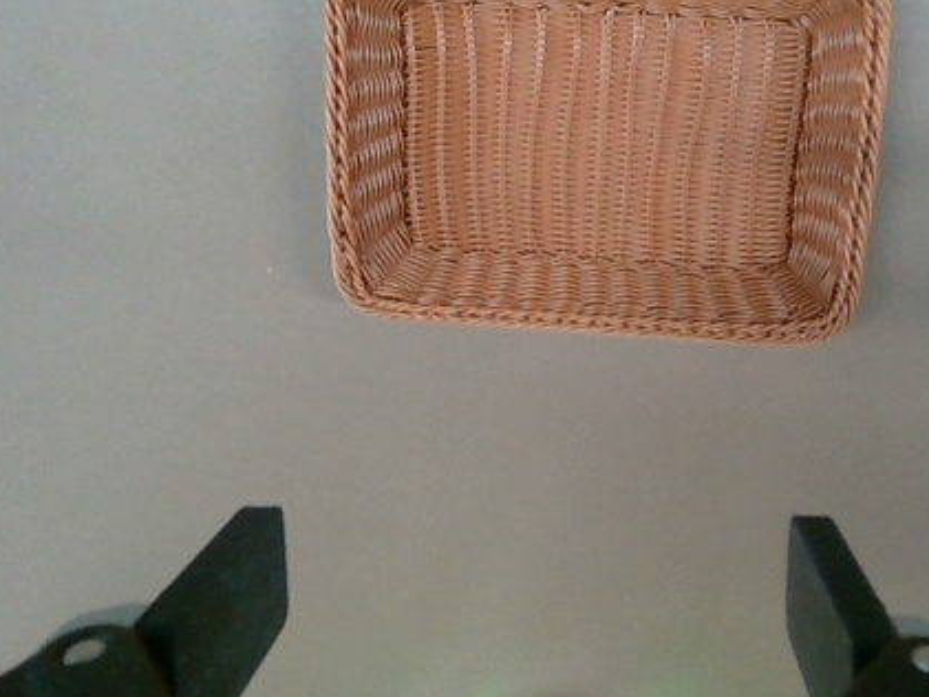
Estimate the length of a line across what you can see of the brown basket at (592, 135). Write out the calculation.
True span: about 34.3 cm
Opposite edges: (330, 119), (876, 154)
Apparent span = sqrt((876 - 330)^2 + (154 - 119)^2) = 547 px
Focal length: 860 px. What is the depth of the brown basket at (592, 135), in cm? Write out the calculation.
Distance from the camera = focal length * true span / apparent span = 860 * 34.3 / 547 = 53.9 cm
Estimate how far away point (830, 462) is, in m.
0.653
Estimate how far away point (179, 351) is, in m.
0.645
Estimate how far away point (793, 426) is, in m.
0.647
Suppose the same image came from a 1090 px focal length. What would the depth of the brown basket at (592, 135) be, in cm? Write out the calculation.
Distance from the camera = focal length * true span / apparent span = 1090 * 34.3 / 547 = 68.3 cm
